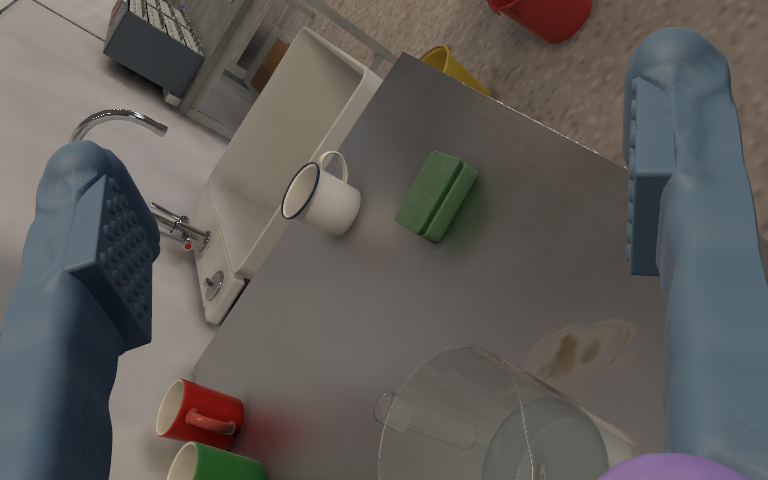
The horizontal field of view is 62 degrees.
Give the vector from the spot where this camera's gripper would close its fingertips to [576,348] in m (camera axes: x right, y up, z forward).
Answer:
(0.156, -0.106, 0.375)

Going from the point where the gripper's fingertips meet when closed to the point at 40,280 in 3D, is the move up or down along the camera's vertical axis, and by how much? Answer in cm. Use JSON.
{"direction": "down", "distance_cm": 2.6}

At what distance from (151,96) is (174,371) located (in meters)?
1.950

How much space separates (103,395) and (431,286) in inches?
23.54

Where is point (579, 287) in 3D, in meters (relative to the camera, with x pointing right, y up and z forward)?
(0.163, -0.040, 0.534)

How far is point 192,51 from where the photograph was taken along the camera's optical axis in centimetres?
269.9

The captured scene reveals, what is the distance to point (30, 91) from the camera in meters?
1.868

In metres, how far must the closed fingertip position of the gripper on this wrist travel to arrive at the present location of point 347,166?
0.858

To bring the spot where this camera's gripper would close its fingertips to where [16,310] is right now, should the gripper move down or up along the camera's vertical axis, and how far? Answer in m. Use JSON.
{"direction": "down", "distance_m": 0.031}

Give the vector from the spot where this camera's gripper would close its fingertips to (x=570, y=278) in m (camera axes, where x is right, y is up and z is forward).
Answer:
(0.162, -0.053, 0.411)

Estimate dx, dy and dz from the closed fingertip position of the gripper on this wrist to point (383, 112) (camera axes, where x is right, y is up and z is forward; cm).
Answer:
(0.2, 17.3, 83.3)

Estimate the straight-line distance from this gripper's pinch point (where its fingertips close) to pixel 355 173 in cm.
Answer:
82.4

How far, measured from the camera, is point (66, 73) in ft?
7.399

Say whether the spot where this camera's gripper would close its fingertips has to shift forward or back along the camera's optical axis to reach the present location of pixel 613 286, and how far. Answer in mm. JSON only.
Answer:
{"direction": "forward", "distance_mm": 373}

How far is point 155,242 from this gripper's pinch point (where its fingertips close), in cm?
5.2

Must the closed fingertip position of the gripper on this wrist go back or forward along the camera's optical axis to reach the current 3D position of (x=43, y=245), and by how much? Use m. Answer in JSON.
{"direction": "back", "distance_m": 0.021}

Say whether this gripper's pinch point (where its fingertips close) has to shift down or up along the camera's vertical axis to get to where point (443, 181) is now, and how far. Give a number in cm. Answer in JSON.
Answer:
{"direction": "up", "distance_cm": 4.4}

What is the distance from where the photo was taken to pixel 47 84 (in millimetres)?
2020

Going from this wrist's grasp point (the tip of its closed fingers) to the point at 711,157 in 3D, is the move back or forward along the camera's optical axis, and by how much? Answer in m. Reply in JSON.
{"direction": "back", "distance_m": 0.039}

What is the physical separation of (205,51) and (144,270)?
2904 millimetres
